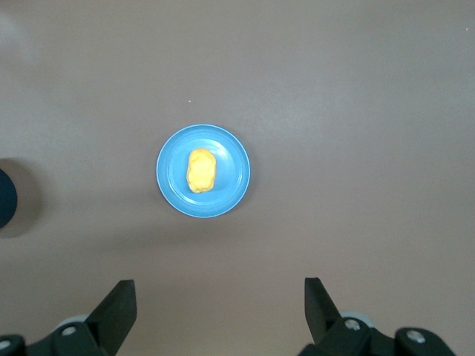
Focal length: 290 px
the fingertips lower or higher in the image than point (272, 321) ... higher
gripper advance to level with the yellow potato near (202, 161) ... 41.8 centimeters
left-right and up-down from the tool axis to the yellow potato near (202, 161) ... 5.9 centimeters to the left, 4.7 centimeters up
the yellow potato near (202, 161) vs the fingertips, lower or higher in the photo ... higher
